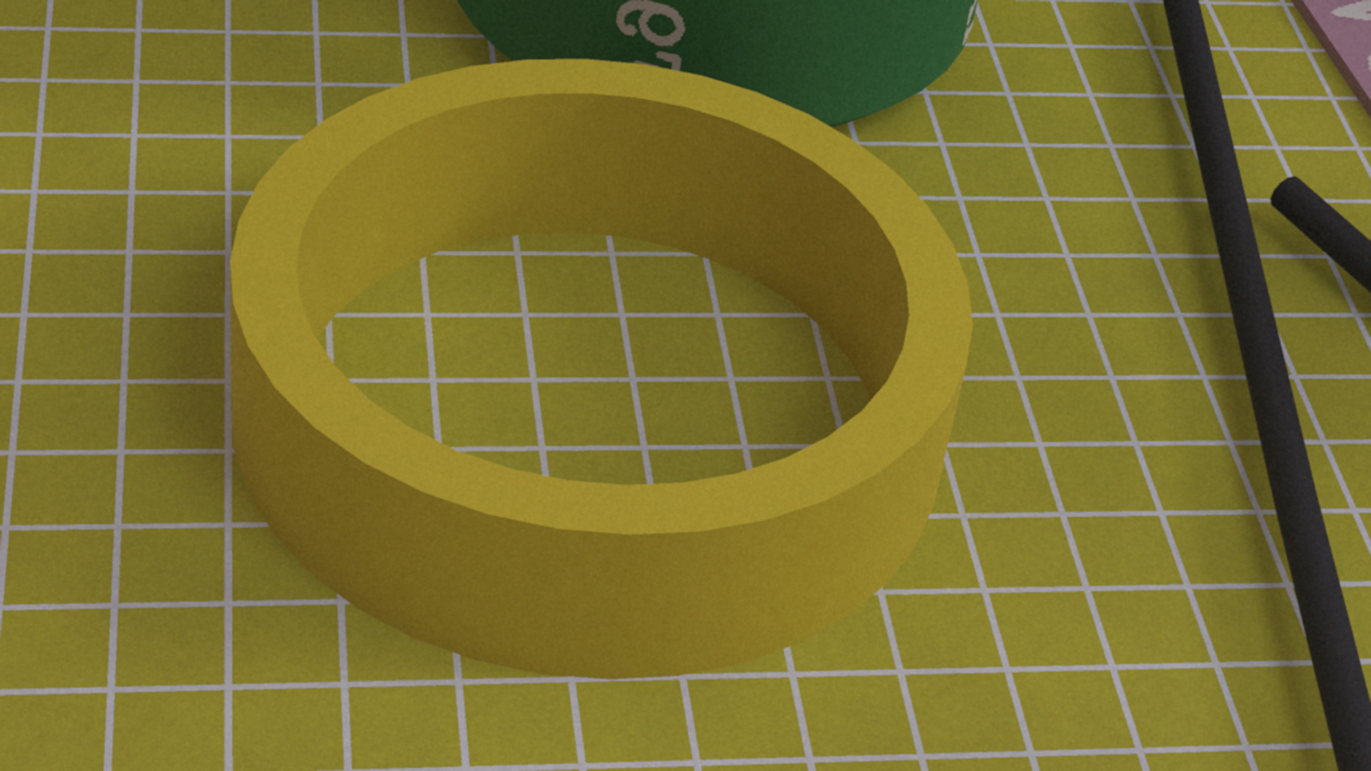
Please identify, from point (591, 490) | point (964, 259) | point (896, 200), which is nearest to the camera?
point (591, 490)

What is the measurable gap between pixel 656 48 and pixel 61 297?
0.296 ft

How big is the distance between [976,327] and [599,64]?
63 mm

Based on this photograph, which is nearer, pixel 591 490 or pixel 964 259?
pixel 591 490

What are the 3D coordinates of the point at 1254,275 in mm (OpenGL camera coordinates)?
(79, 15, -374)

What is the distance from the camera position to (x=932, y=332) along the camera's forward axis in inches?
13.07

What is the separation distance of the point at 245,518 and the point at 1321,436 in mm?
144

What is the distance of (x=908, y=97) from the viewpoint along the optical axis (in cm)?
40.1

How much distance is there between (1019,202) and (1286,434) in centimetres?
6.3

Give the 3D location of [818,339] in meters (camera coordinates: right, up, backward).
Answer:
(0.018, 0.006, -0.366)

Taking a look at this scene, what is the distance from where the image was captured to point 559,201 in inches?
14.70

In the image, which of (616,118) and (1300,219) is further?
(1300,219)

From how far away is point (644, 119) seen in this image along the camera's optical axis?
36.5cm

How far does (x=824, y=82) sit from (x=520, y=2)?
0.04 meters

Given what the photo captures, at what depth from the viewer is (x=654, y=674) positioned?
31.6 cm

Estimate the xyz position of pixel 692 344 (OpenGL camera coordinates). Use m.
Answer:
(0.001, 0.005, -0.362)

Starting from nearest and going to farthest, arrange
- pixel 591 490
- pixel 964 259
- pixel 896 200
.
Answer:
1. pixel 591 490
2. pixel 896 200
3. pixel 964 259

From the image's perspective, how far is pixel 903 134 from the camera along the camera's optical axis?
1.325 feet

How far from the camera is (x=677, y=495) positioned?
305 millimetres

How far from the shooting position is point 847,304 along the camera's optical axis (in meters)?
0.36

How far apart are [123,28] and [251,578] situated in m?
0.12

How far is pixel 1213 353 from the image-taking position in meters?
0.37
